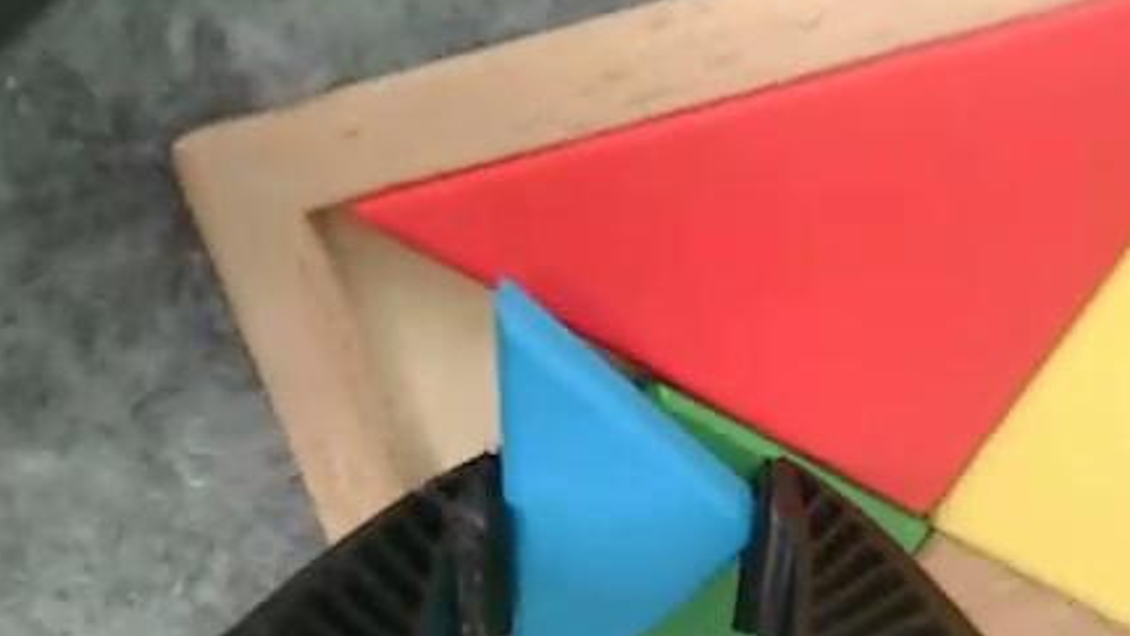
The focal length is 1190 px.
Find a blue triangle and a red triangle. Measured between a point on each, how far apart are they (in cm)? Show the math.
Blue triangle: pixel (629, 516), depth ≈ 11.2 cm
Red triangle: pixel (852, 256), depth ≈ 11.8 cm
Offset in the image plane ≈ 3.3 cm
Depth offset = 11.8 - 11.2 = 0.6 cm
Distance = √(offset in the image plane² + depth offset²) = √(3.3² + 0.6²) = 3.4 cm
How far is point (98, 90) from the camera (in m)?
0.117
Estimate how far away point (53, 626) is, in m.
0.137
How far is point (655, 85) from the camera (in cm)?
11.2
